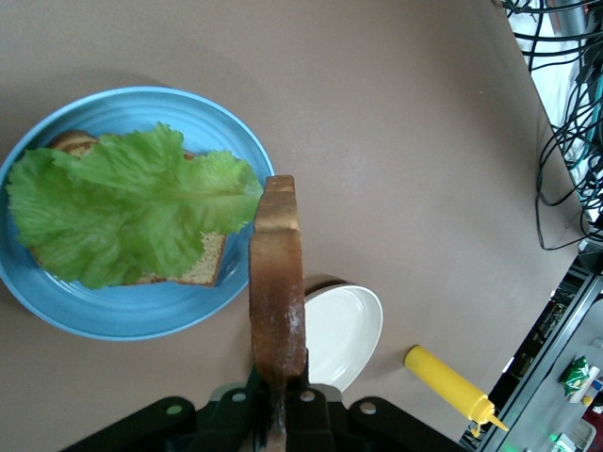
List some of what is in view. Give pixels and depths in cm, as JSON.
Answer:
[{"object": "slice", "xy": [278, 293], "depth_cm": 12.0}, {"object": "plate", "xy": [133, 315], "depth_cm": 30.3}, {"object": "big green lettuce leaf", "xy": [123, 208], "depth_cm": 23.5}]

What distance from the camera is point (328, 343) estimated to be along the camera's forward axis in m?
0.498

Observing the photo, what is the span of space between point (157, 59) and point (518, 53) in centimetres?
48.3

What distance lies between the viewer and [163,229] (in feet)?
0.819

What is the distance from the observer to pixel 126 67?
0.800ft

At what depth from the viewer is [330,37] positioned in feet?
1.057

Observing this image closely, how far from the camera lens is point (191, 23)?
0.256 meters

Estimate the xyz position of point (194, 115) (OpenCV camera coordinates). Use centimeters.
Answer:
(-8.1, -8.5, 27.0)

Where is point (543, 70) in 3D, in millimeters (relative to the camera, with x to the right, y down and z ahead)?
(375, -251, 568)

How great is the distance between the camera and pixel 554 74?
1.951 feet

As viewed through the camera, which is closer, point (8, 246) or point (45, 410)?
point (8, 246)

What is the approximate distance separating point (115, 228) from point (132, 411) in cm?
22.0

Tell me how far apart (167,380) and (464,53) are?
19.57 inches

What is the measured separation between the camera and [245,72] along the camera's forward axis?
291mm

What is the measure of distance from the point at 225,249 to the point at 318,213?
0.117 meters

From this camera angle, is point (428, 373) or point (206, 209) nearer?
point (206, 209)

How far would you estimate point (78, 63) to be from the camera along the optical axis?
229 mm

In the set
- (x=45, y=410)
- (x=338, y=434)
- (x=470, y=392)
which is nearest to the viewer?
(x=338, y=434)
